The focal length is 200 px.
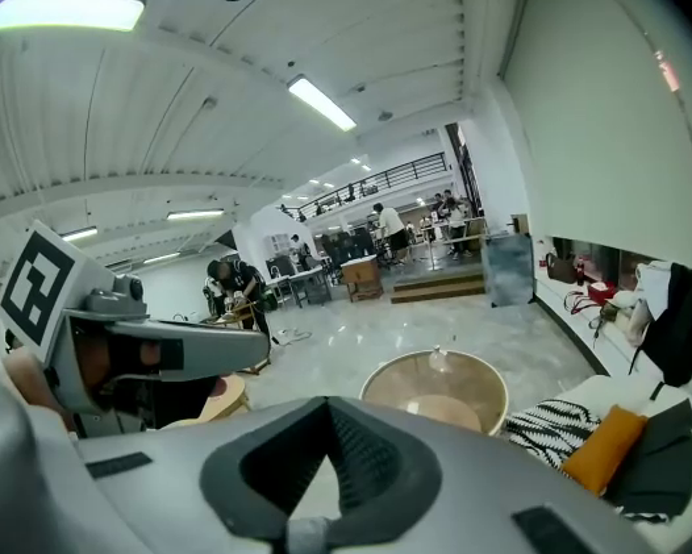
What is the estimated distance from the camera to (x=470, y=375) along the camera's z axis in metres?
0.809

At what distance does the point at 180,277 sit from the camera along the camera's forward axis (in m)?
4.550

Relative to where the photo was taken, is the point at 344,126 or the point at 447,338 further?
the point at 344,126

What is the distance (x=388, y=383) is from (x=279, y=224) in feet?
17.274

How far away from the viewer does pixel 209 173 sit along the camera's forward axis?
256.0 centimetres

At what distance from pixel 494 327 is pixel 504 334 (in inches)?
7.09

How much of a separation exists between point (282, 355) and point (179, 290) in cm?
442.7

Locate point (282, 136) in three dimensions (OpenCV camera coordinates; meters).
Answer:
(-0.873, -2.026, 2.465)

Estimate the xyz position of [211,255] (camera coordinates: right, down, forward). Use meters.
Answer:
(-4.080, -0.708, 5.306)

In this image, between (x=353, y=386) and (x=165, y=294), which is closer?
(x=353, y=386)

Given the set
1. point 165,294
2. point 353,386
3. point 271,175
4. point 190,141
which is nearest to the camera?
point 353,386

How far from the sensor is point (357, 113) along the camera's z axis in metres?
2.445

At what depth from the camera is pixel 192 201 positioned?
10.292 feet

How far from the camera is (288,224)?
544.8 centimetres

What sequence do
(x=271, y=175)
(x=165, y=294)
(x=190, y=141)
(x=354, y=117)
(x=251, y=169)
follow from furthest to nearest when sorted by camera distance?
(x=165, y=294) > (x=271, y=175) > (x=251, y=169) > (x=354, y=117) > (x=190, y=141)

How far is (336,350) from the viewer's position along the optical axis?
83.51 inches

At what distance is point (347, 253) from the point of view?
471.0 centimetres

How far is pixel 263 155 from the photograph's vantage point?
2.784m

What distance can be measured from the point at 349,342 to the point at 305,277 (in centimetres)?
224.1

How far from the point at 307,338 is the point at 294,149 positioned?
9.781ft

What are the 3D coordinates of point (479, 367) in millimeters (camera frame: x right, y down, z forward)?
(627, 407, 777)

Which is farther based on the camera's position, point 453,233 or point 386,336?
point 453,233

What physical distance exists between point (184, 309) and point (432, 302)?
5943 mm
